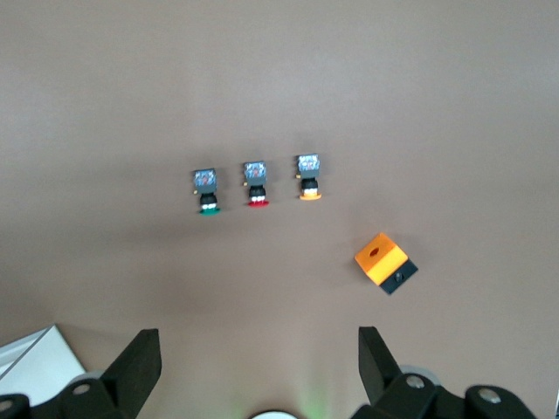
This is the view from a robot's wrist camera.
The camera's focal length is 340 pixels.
Would the gripper still be short of the green-capped button near (208, 190) after advancing 9 in in the direction it points?
=> yes
Is the green-capped button near (208, 190) located on the left relative to the gripper in this image?
=> yes
vertical gripper-frame offset to the green-capped button near (208, 190)?
=> 1.8 in up in the wrist view.
